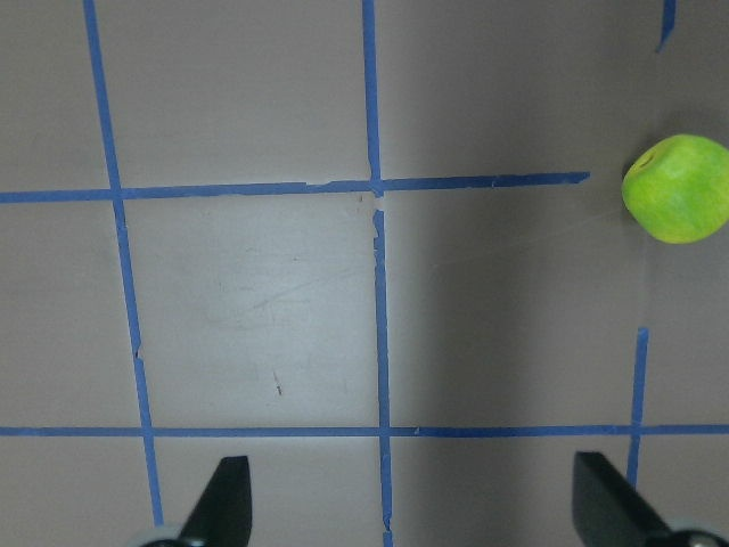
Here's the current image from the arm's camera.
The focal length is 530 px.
Estimate the vertical offset, in the gripper's own frame, from the end-effector axis to the green apple.
A) 9.9 centimeters down
B) 9.9 centimeters up
Answer: B
sideways offset the green apple vs gripper
A) 21.3 centimeters right
B) 21.3 centimeters left
Answer: A
The green apple: still ahead of the fingertips after they advance 10 centimeters in the direction they face?
A) Yes
B) No
Answer: A
